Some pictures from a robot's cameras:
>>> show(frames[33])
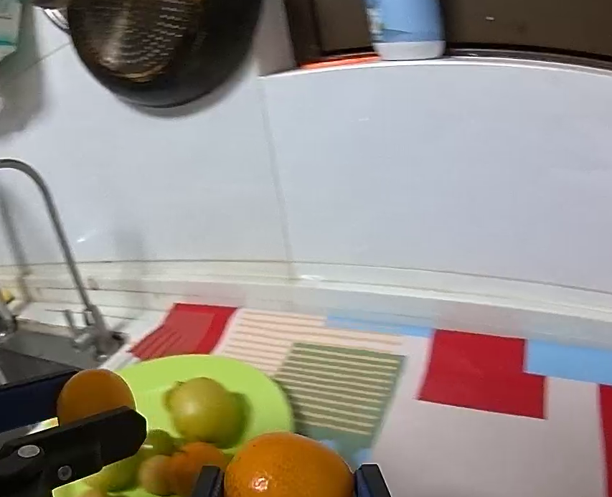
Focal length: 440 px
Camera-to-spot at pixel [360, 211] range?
Seen from the camera, the spot at pixel [360, 211] lies at a depth of 40.0 centimeters.

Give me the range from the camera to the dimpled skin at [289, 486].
From the viewpoint of this photo, the dimpled skin at [289, 486] is 9.3 centimeters away.

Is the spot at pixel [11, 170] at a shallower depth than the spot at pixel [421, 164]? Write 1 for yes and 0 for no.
0

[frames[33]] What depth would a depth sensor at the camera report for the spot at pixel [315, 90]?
The spot at pixel [315, 90] is at a depth of 36.9 centimeters.

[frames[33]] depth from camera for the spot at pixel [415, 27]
From where the picture was taken, the spot at pixel [415, 27] is about 32.5 centimeters away.

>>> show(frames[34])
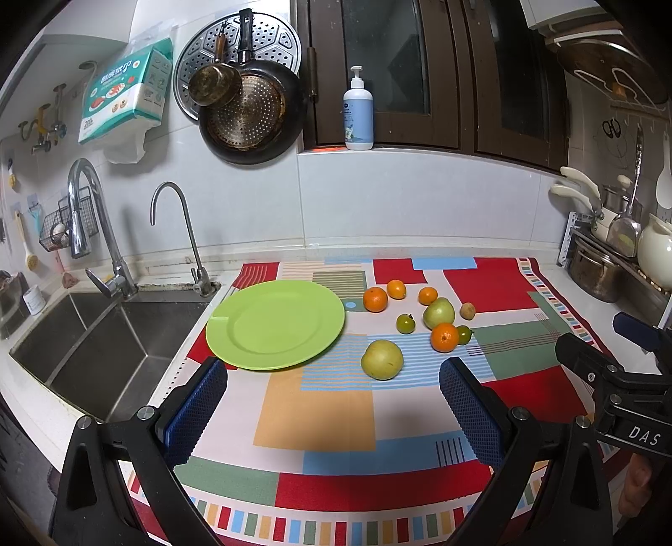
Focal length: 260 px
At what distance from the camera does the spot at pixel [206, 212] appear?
In this image, the depth of the spot at pixel [206, 212] is roughly 53.6 centimeters.

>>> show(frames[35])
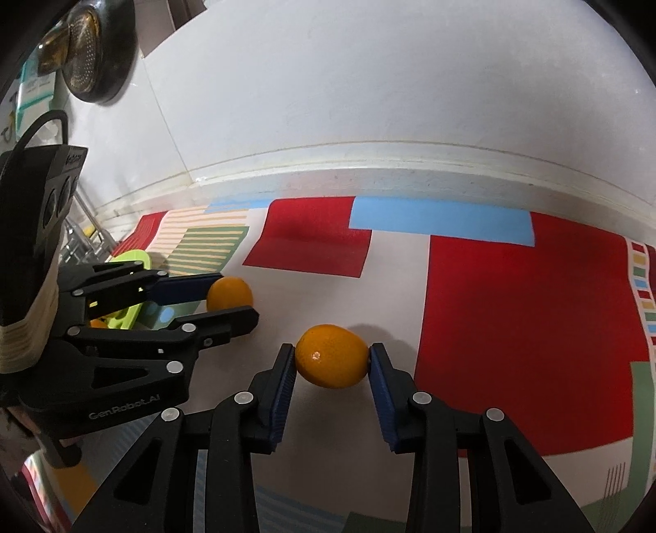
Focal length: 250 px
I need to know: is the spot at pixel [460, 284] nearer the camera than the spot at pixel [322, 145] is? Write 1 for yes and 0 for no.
1

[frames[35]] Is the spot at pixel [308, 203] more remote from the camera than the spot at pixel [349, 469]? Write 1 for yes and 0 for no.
1

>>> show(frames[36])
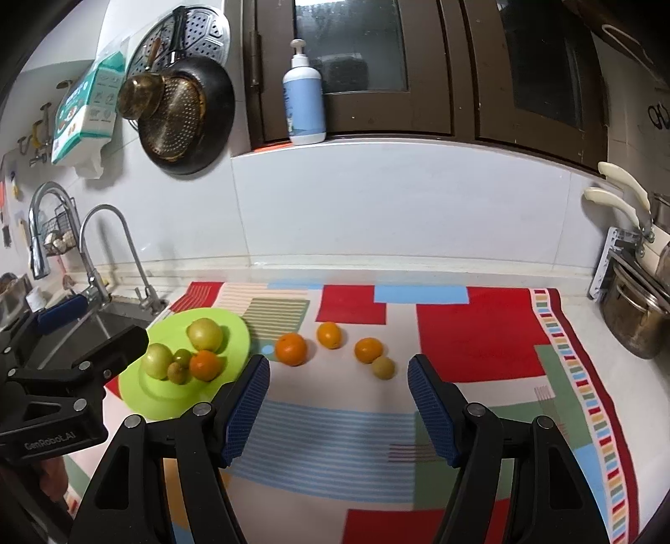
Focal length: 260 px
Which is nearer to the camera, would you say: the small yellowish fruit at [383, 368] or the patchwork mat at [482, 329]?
Between the patchwork mat at [482, 329] and the small yellowish fruit at [383, 368], the nearer to the camera turns out to be the small yellowish fruit.

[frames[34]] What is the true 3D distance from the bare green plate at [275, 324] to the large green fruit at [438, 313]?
The distance separating the bare green plate at [275, 324] and the large green fruit at [438, 313] is roughly 24.9 centimeters.

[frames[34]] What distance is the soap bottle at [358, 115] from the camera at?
Along the camera's viewing axis, the soap bottle at [358, 115] is 43.1 centimeters out.

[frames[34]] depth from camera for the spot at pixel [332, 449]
From where the picture was taken, the spot at pixel [332, 449] is about 22.5 centimeters away.

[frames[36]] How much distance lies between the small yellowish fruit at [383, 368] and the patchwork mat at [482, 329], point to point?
Taking depth into account, the small yellowish fruit at [383, 368] and the patchwork mat at [482, 329] are 17.0 centimeters apart.

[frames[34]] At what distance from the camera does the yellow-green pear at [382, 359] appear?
The camera depth at the yellow-green pear at [382, 359] is 28.4 centimeters.

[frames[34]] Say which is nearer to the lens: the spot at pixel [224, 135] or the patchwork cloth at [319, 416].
Out of the spot at pixel [224, 135] and the patchwork cloth at [319, 416], closest to the camera is the patchwork cloth at [319, 416].

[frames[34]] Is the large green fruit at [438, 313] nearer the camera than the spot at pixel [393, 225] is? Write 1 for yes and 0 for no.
1

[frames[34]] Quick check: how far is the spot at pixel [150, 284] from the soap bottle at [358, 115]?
A string stretched from the spot at pixel [150, 284] to the soap bottle at [358, 115] would measure 65.0 centimeters.

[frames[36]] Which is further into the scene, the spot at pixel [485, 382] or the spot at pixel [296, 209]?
From the camera's viewpoint, the farther of the spot at pixel [485, 382] and the spot at pixel [296, 209] is the spot at pixel [296, 209].

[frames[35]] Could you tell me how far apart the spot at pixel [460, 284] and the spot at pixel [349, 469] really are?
From the spot at pixel [460, 284] to the spot at pixel [349, 469] it is 13.0 centimeters.

